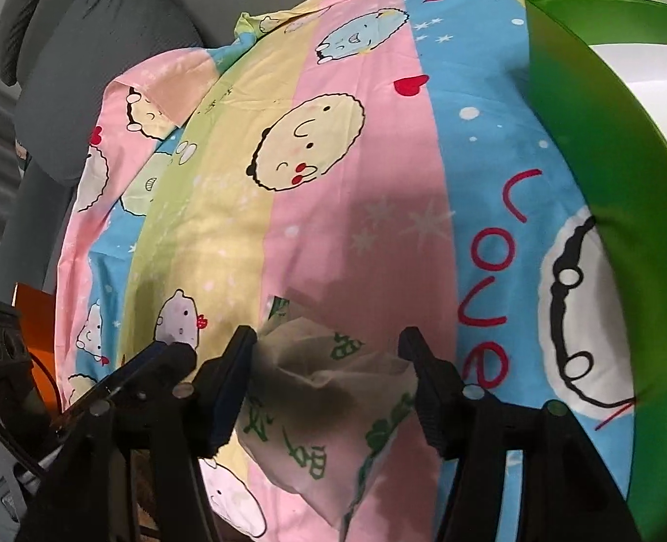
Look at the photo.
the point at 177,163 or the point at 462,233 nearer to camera point at 462,233
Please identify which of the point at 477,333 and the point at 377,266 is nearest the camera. point at 477,333
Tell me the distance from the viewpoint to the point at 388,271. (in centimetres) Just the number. 15.3
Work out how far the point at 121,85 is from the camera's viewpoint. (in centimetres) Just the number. 31.8
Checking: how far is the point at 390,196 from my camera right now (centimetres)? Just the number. 16.5
